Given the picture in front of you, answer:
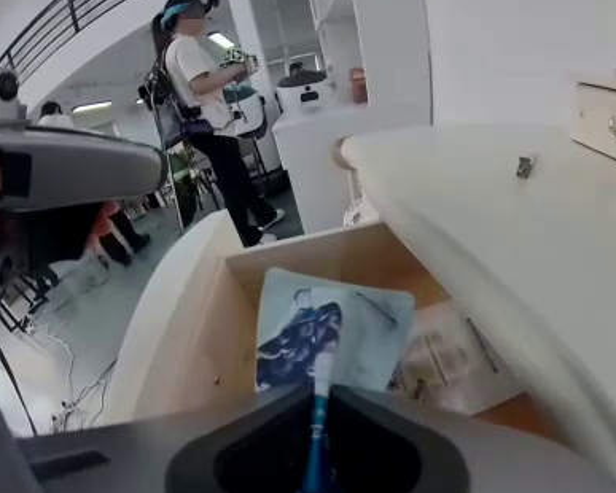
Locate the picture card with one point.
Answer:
(295, 328)

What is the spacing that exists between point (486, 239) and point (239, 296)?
23.9cm

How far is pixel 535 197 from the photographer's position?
113mm

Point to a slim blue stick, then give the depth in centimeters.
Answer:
(314, 446), 8.4 centimeters

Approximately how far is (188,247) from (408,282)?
0.242m

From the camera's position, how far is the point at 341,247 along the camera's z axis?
248mm

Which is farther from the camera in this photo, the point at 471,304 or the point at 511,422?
the point at 511,422

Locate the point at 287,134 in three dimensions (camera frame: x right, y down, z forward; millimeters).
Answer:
(-80, -416, 859)

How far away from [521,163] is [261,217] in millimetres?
1826

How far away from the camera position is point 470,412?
12.9 centimetres

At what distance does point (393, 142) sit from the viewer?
0.889 feet

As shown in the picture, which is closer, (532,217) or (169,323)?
(532,217)

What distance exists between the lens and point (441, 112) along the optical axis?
0.749 metres

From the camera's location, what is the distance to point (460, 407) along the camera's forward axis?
0.135 m

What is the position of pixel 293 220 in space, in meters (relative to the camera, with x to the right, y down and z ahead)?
(-0.116, -0.211, 1.922)

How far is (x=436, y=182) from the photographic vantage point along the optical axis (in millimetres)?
157

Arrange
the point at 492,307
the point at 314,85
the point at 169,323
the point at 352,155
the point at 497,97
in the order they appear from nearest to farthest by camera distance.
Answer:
the point at 492,307 → the point at 169,323 → the point at 352,155 → the point at 497,97 → the point at 314,85

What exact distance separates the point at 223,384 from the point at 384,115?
3.159ft

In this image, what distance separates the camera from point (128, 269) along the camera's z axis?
7.449 ft
